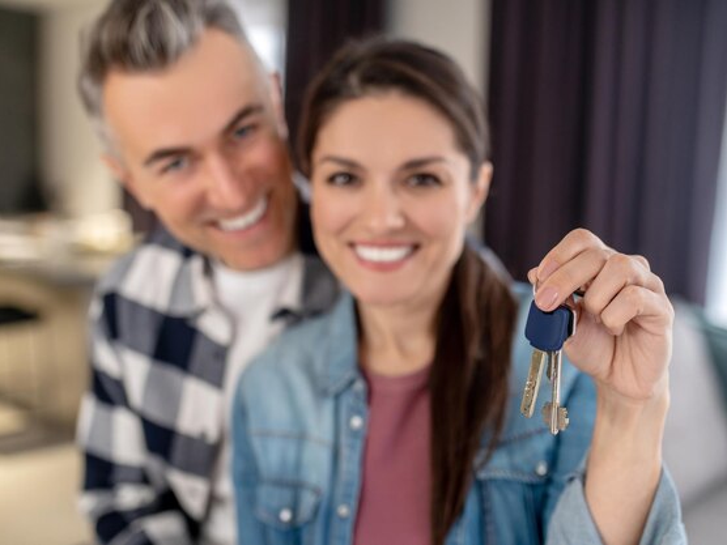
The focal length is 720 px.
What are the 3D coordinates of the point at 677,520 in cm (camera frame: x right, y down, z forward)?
(23, 18, 53)

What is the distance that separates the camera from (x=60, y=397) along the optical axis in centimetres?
281

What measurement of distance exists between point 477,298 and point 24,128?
4.85 metres

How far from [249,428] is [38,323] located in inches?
86.2

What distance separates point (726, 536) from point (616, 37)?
184 centimetres

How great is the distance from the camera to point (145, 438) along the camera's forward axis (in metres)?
1.04

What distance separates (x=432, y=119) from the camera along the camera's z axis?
2.38ft

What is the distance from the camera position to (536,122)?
2364 millimetres

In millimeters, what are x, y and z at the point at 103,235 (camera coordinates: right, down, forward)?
(-997, -141, 2781)

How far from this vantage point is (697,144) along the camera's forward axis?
205 centimetres

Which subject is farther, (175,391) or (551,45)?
(551,45)

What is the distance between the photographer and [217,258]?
1.02 meters

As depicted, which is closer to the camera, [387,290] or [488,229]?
[387,290]

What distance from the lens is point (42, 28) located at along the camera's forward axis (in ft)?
16.0

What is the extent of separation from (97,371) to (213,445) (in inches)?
9.6

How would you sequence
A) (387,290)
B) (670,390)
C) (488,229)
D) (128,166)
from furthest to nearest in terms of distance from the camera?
(488,229), (128,166), (387,290), (670,390)

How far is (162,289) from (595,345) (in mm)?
716

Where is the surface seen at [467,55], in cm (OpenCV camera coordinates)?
(35, -74, 247)

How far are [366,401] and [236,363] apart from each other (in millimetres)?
259

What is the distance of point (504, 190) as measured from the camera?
2.35 meters

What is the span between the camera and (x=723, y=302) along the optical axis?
2145 millimetres

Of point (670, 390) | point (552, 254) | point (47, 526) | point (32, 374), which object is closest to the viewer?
point (552, 254)

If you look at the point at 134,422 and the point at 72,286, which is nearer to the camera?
the point at 134,422
